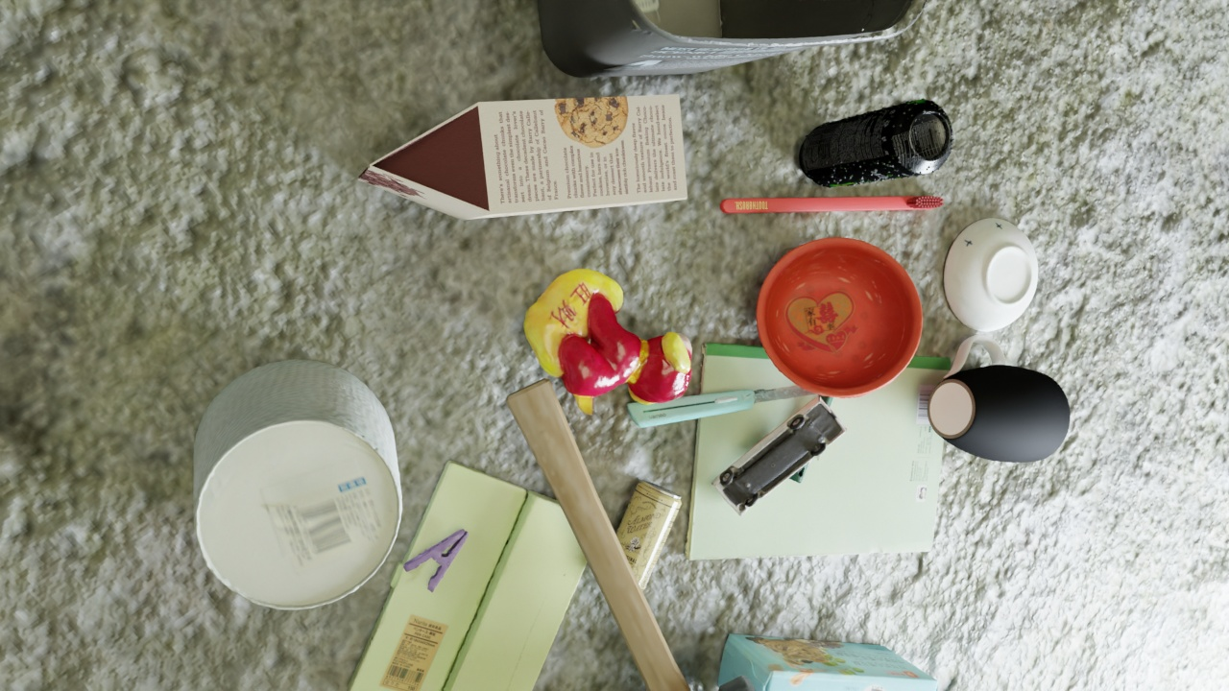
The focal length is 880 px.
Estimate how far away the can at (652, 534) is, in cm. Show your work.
Edge pixels: (679, 496), (639, 588)
True span parallel to the image plane: about 7.9 cm
Span in pixels = sqrt((679 - 639)^2 + (588 - 496)^2) = 100 px
Distance = focal length * true span / span in pixels = 880 * 7.9 / 100 = 69.5 cm
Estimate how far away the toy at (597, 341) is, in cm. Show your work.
Edge pixels: (545, 289), (681, 397)
True span parallel to the image plane: about 13.0 cm
Span in pixels = sqrt((681 - 545)^2 + (397 - 289)^2) = 174 px
Distance = focal length * true span / span in pixels = 880 * 13.0 / 174 = 65.7 cm
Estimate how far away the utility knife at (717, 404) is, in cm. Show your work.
Edge pixels: (630, 416), (809, 394)
True span parallel to the image plane: about 14.5 cm
Span in pixels = sqrt((809 - 630)^2 + (416 - 394)^2) = 180 px
Distance = focal length * true span / span in pixels = 880 * 14.5 / 180 = 70.9 cm
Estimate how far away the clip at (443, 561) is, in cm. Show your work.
Edge pixels: (466, 531), (428, 590)
True span parallel to the image plane: about 5.1 cm
Span in pixels = sqrt((466 - 428)^2 + (590 - 531)^2) = 70 px
Distance = focal length * true span / span in pixels = 880 * 5.1 / 70 = 64.1 cm
